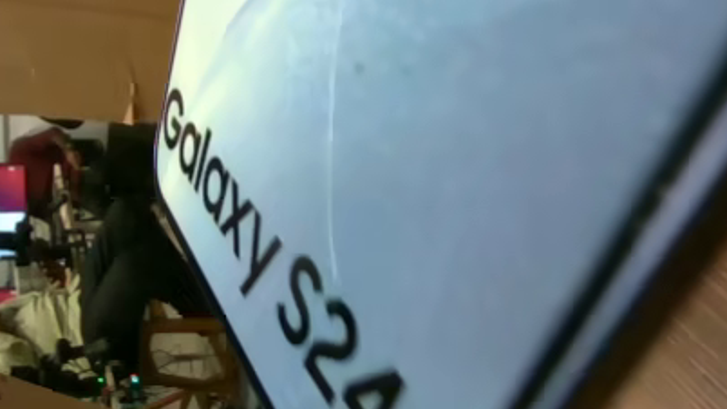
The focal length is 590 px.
Measured in 3D, the distance from pixel column 49, row 69 to pixel column 134, row 58 is 0.10 m.
Between pixel column 134, row 58 and pixel column 38, row 145, the one closer to the camera is pixel column 134, row 58.
Checking pixel column 103, row 371 against pixel column 715, row 288, the one with less depth is pixel column 715, row 288.
Pixel column 40, row 254 and pixel column 715, row 288 are 2.31 m apart.
The camera sees pixel column 40, row 254 at a depth of 2.11 m.
Relative to the camera, pixel column 73, row 180 sits at a depth of 2.37 m.
Relative to the camera, pixel column 49, row 69 sits at a depth of 0.66 m.
